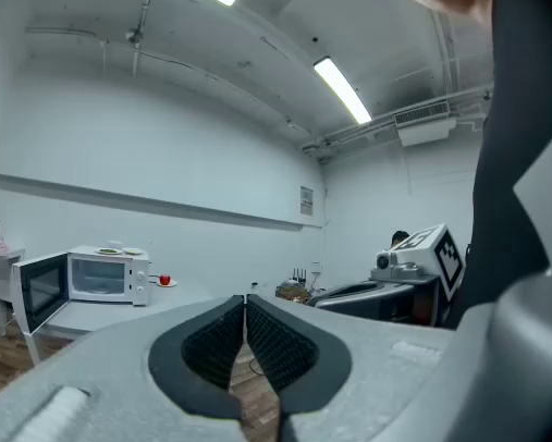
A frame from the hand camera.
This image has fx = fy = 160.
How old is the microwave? I can't tell the microwave's age from this photo.
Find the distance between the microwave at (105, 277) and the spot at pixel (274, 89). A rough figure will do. 298 cm.
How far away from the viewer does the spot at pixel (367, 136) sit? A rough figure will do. 304 cm.
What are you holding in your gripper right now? Nothing
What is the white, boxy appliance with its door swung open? A microwave
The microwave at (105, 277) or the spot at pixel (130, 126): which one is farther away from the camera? The spot at pixel (130, 126).
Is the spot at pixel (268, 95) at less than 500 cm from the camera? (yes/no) Yes.
